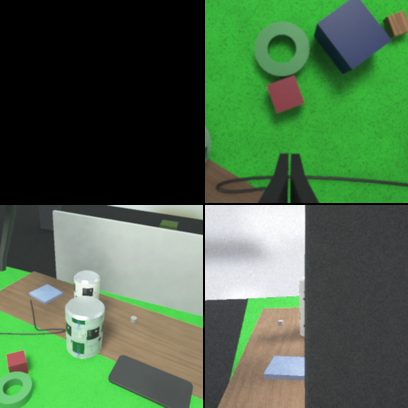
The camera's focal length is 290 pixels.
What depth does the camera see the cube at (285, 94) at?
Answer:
30.2 cm
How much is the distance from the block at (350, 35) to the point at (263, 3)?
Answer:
11.9 cm
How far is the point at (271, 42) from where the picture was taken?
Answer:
32.9 cm
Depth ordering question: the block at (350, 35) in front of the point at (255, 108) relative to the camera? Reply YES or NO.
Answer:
YES
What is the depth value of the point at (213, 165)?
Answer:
33.1 cm
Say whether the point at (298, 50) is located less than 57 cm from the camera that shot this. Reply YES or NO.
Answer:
YES
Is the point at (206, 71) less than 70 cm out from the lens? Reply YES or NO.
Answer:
YES
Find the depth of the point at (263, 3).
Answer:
33.1 cm
